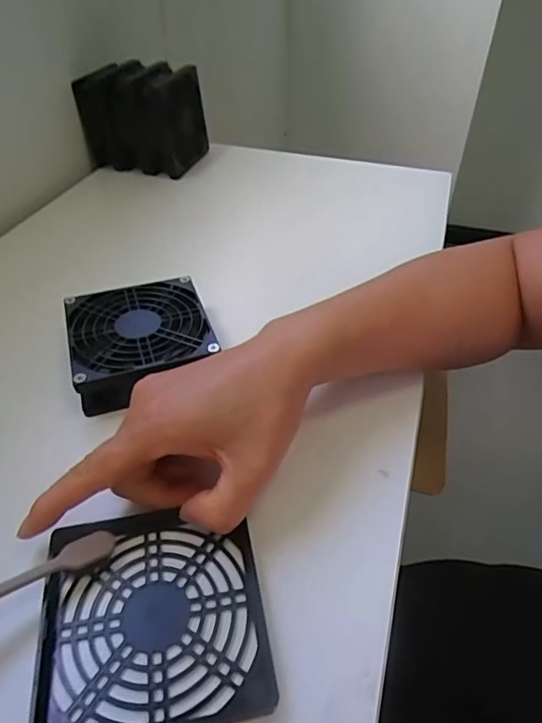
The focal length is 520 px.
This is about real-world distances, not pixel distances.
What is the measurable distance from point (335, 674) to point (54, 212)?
1.633 feet

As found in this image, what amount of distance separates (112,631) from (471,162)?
5.026 ft

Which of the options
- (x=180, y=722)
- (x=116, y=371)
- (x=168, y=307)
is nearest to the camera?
(x=180, y=722)

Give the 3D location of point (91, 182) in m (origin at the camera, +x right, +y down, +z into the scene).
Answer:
(-0.195, -0.195, 0.560)

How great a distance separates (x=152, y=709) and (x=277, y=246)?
494 mm

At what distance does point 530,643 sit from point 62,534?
40.8 centimetres

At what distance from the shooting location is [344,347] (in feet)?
0.955

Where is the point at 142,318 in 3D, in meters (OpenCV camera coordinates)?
(-0.087, -0.029, 0.350)

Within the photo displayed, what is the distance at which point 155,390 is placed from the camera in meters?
0.254

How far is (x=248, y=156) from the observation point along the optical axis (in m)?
0.616

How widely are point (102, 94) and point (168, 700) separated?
55.2 cm

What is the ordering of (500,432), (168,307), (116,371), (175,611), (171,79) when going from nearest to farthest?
(175,611), (116,371), (168,307), (171,79), (500,432)

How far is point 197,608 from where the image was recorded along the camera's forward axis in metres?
0.239

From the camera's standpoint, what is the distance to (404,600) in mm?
474

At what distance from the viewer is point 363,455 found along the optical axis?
1.008 feet

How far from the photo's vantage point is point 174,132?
56.0 cm

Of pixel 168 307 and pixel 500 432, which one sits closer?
pixel 168 307

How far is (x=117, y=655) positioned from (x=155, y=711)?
2.9cm

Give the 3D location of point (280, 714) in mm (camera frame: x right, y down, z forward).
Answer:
(4, 144, 210)

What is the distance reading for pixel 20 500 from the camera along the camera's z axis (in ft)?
1.795

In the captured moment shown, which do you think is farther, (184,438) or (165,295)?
(165,295)

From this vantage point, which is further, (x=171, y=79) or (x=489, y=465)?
(x=489, y=465)

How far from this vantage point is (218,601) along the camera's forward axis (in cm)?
24.2
